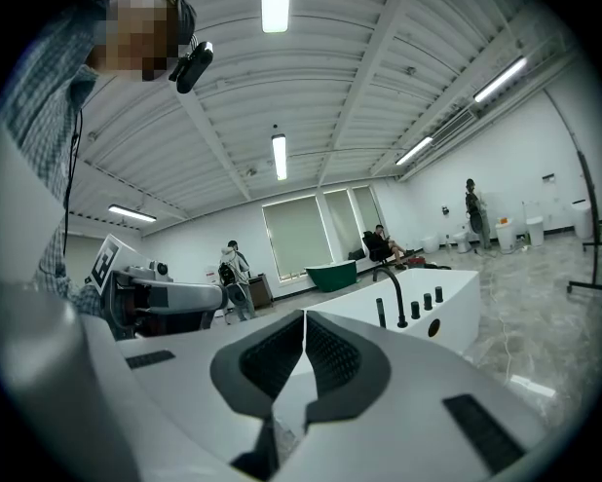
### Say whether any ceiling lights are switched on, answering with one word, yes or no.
Yes

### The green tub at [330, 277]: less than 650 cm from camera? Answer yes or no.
yes

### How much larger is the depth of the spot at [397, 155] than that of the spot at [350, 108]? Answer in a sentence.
The spot at [397, 155] is more remote from the camera than the spot at [350, 108] by 143 cm.

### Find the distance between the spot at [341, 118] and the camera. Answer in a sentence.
The distance from the camera to the spot at [341, 118] is 181 cm.

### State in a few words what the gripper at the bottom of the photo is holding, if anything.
Nothing

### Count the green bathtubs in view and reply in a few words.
One green bathtub

